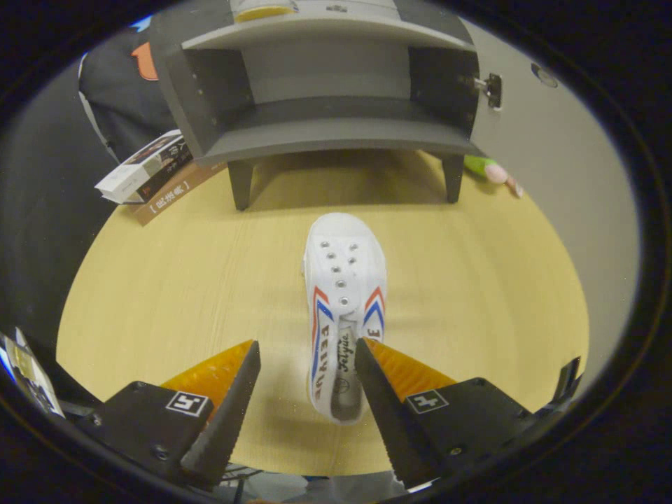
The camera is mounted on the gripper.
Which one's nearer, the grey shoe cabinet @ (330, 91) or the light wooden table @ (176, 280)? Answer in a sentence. Comparing how far the grey shoe cabinet @ (330, 91) and the light wooden table @ (176, 280) are from the camera, the nearer is the light wooden table.
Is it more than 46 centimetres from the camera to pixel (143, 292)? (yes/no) No
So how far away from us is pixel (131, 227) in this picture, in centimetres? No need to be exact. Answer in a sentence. From where the picture was taken, pixel (131, 227) is about 30 centimetres away.
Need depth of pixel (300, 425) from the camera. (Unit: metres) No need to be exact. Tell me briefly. Pixel (300, 425) lies at roughly 0.14 metres from the camera.
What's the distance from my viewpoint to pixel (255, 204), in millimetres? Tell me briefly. Pixel (255, 204) lies at roughly 307 millimetres from the camera.
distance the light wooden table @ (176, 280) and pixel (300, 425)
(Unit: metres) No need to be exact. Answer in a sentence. The distance from the light wooden table @ (176, 280) to pixel (300, 425) is 0.24 metres.
